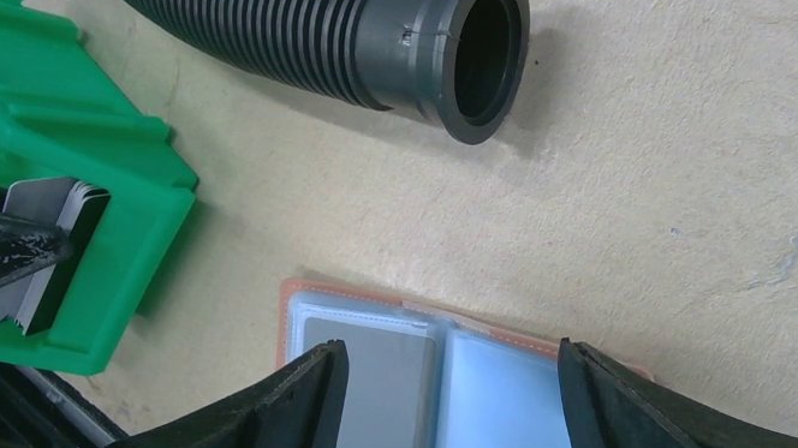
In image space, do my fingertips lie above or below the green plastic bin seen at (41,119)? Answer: below
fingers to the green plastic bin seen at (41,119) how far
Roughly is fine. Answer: approximately 19 cm
